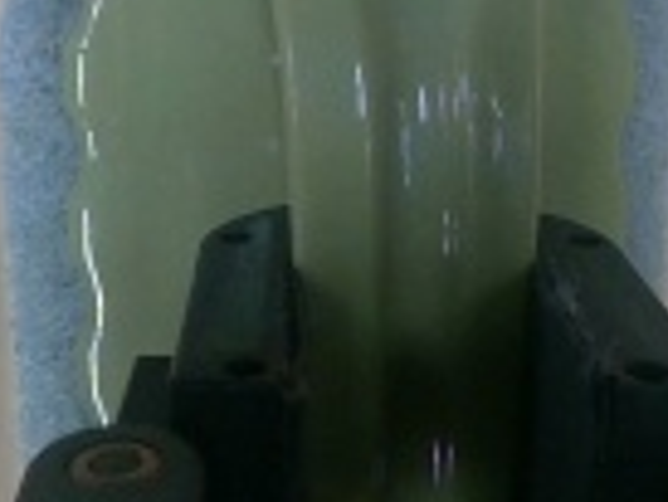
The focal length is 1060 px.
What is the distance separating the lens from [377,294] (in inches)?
3.66

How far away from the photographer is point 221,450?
0.251 feet

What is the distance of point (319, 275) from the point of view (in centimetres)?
9.3

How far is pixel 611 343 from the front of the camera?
0.081m

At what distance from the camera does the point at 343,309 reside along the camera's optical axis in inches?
3.67

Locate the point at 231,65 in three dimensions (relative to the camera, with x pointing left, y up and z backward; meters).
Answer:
(0.010, 0.018, -0.104)

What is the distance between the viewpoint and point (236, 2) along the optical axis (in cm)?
10.1

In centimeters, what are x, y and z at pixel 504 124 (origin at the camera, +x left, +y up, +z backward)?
(-1.5, 1.1, -9.4)

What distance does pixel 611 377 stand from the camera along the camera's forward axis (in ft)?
0.252

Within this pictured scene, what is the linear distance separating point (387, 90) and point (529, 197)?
0.052ft

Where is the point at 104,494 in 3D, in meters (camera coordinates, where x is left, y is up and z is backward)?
(0.015, -0.016, -0.069)

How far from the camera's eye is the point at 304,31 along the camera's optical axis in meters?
0.092

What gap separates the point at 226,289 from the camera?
0.088m
